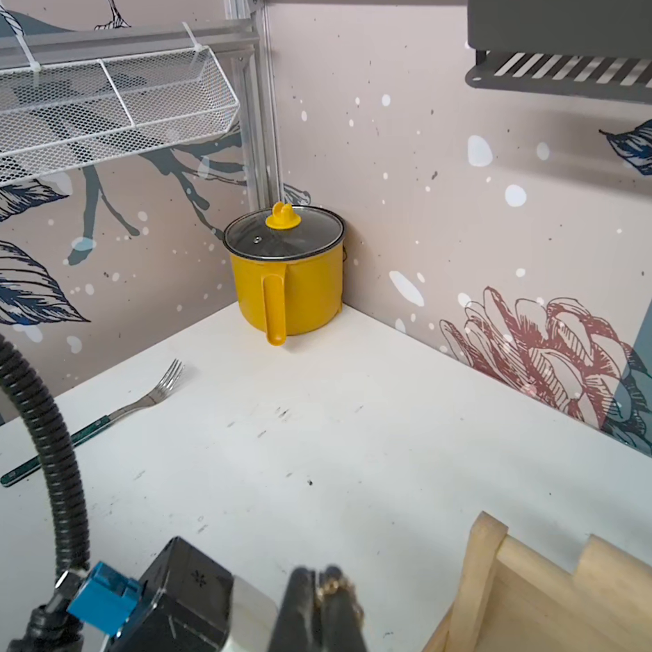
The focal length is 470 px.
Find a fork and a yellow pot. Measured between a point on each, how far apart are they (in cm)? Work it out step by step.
Fork: at (169, 379), depth ~ 58.9 cm
Yellow pot: at (285, 244), depth ~ 61.1 cm
Offset across the image ~ 21.7 cm
Depth offset = 61.1 - 58.9 = 2.2 cm
Distance = sqrt(offset across the image**2 + depth offset**2) = sqrt(21.7**2 + 2.2**2) = 21.8 cm
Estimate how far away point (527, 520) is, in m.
0.428
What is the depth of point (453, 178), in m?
0.554
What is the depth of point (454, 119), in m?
0.527
